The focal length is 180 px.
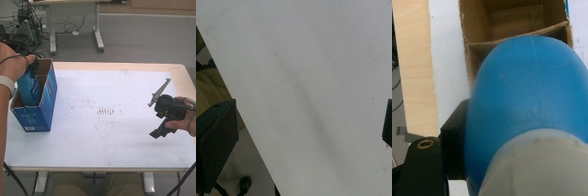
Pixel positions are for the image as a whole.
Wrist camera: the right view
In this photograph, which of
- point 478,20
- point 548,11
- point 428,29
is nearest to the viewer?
point 478,20

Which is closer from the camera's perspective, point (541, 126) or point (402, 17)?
point (541, 126)

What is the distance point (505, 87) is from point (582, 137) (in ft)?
0.121

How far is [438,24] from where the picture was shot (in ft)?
1.183

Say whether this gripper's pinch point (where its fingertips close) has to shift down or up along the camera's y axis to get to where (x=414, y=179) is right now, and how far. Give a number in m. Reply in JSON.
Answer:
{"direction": "down", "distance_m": 0.017}

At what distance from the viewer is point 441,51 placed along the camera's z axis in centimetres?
36.2

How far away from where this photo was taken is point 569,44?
152 mm

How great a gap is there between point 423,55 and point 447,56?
6.0 cm

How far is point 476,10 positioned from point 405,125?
1.119 metres

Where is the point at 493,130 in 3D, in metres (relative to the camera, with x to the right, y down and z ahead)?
(0.002, 0.013, 0.070)

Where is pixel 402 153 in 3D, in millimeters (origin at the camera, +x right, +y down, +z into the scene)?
(-560, 356, 1205)

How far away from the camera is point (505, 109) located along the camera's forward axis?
0.071 m

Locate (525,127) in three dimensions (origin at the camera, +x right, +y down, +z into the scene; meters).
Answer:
(0.014, 0.011, 0.067)

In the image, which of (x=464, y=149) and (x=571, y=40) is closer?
(x=464, y=149)

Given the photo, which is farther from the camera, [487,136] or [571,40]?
[571,40]

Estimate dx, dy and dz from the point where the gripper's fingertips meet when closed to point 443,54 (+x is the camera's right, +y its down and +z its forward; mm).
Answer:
(-112, -94, 249)

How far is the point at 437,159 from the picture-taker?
0.064 m

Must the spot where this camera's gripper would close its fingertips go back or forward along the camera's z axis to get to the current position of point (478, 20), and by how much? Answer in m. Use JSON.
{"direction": "forward", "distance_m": 0.115}

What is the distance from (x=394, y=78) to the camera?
1169 mm

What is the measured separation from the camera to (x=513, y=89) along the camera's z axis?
0.074 meters

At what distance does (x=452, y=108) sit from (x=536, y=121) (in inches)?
12.22

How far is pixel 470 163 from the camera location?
0.074 metres

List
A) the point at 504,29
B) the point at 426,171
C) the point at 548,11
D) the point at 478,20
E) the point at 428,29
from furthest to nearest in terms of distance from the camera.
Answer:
the point at 428,29 → the point at 504,29 → the point at 548,11 → the point at 478,20 → the point at 426,171

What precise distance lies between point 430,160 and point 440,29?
13.49 inches

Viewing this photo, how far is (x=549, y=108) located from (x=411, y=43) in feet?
1.283

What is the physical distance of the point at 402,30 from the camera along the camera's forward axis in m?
0.395

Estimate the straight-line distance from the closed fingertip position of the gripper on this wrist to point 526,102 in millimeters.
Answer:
42
